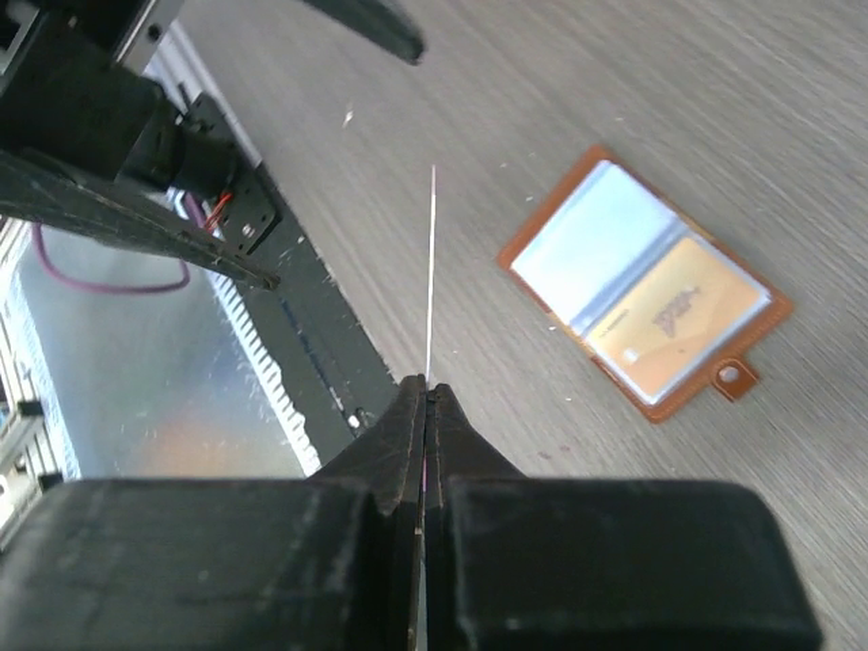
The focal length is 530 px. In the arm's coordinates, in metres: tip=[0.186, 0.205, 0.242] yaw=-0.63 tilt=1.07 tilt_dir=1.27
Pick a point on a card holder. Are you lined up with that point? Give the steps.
Card holder: pixel (667, 311)
Spot straight below the gripper: (609, 386)
Gap right in the image ≈ 0.039 m
Gap up in the image ≈ 0.045 m
Image right, in the arm's axes = (cos(yaw), sin(yaw)) = (cos(-0.63), sin(-0.63)) = (0.808, -0.589)
Image up, in the arm's axes = (-sin(yaw), cos(yaw)) = (0.589, 0.808)
Move = gap right · image right + gap up · image up = 0.039 · (0.808, -0.589) + 0.045 · (0.589, 0.808) = (0.058, 0.013) m
New position = tip + move = (0.186, 0.205) + (0.058, 0.013) = (0.244, 0.218) m
Distance to move = √(0.058² + 0.013²) = 0.059 m
Lined up (within 0.02 m)? 0.059 ≥ 0.02, so no
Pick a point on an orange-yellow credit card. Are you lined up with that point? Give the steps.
Orange-yellow credit card: pixel (695, 299)
Spot straight below the gripper: (609, 386)
Gap right in the image ≈ 0.054 m
Gap up in the image ≈ 0.052 m
Image right, in the arm's axes = (cos(yaw), sin(yaw)) = (cos(-0.63), sin(-0.63)) = (0.808, -0.589)
Image up, in the arm's axes = (-sin(yaw), cos(yaw)) = (0.589, 0.808)
Move = gap right · image right + gap up · image up = 0.054 · (0.808, -0.589) + 0.052 · (0.589, 0.808) = (0.074, 0.010) m
New position = tip + move = (0.186, 0.205) + (0.074, 0.010) = (0.260, 0.215) m
Distance to move = √(0.074² + 0.010²) = 0.075 m
Lined up (within 0.02 m)? 0.075 ≥ 0.02, so no
